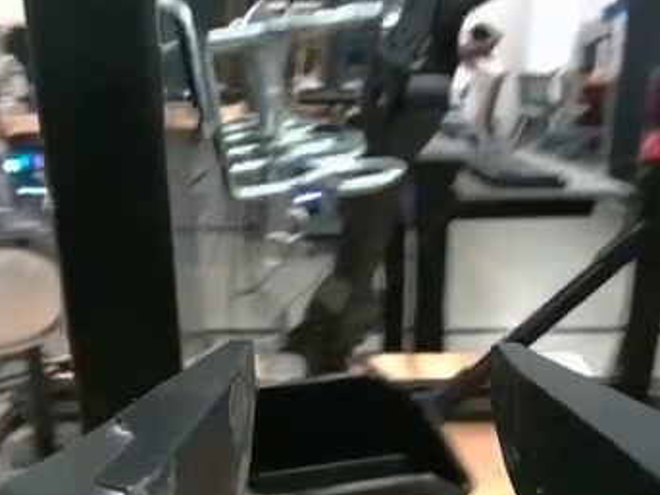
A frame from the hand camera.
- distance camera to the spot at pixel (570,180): 134.4 centimetres
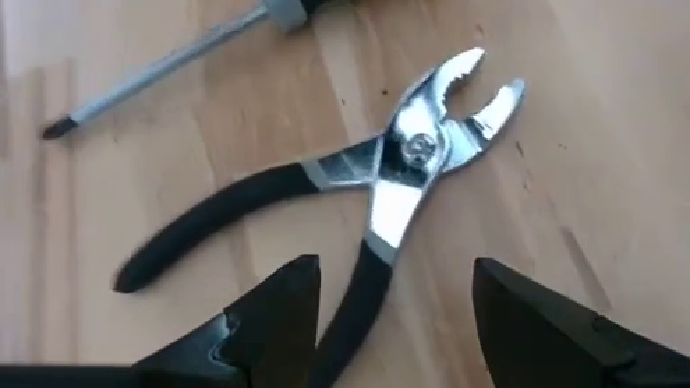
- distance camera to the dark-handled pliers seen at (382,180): 15.0 centimetres
